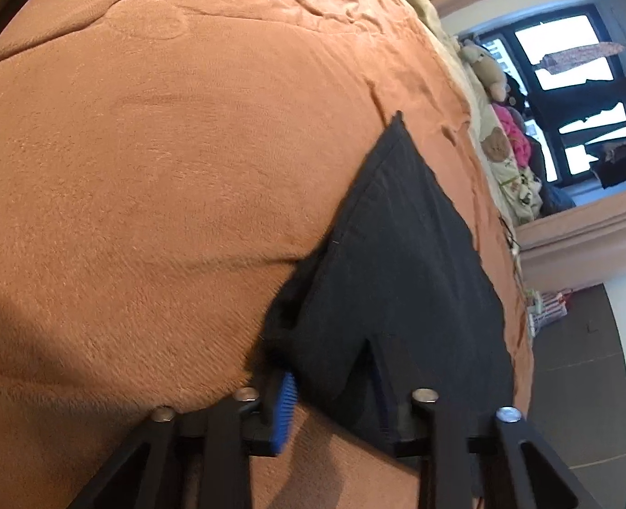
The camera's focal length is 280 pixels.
What is the depth value of the point at <484, 96>? Tell me briefly. About 1.092 metres from the camera.
What is the depth value of the point at <425, 262>? Tell me briefly. About 0.211 metres from the camera.
What is the depth value of the point at <250, 138>? Tell me briefly. About 0.125 metres from the camera.
What is the depth value of the point at <544, 258>? Tell me briefly. About 1.344 metres from the camera.
What is the depth value of the point at <412, 420>? Tell me briefly. About 0.064 metres from the camera.
What is the depth value of the point at <181, 150>? Tell me briefly. About 0.096 metres from the camera.
What's the camera's distance to the point at <274, 356>? Tell me briefly. 0.100 metres or so.
Kindly provide the distance between the point at <412, 420> and the point at <544, 258>. Tell me briefly. Around 1.933 metres, point to point.
